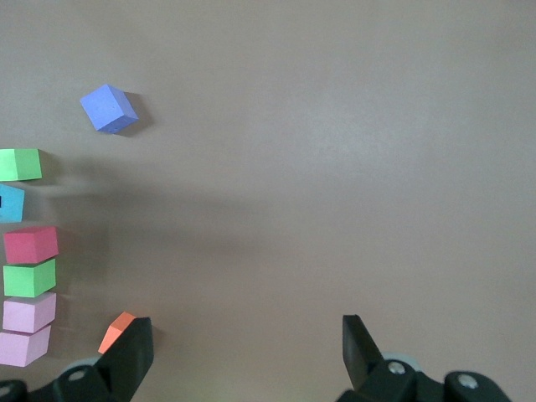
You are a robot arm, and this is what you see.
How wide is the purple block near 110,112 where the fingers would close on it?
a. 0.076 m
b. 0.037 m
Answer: a
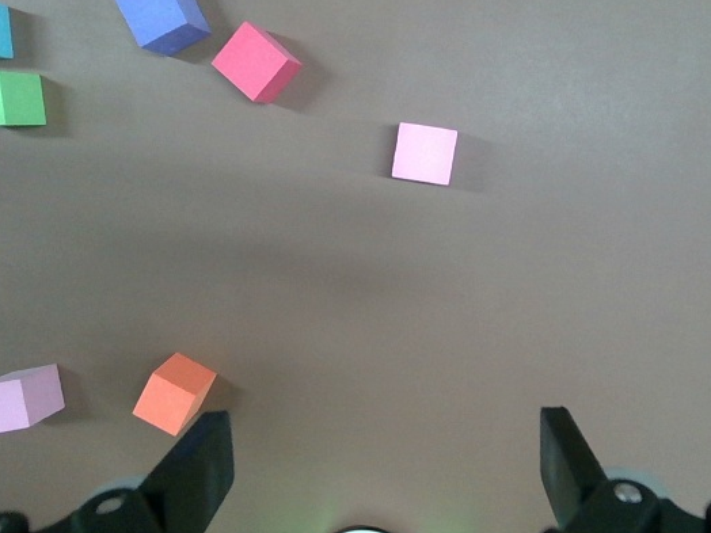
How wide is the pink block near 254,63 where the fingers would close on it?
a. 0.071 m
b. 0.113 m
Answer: a
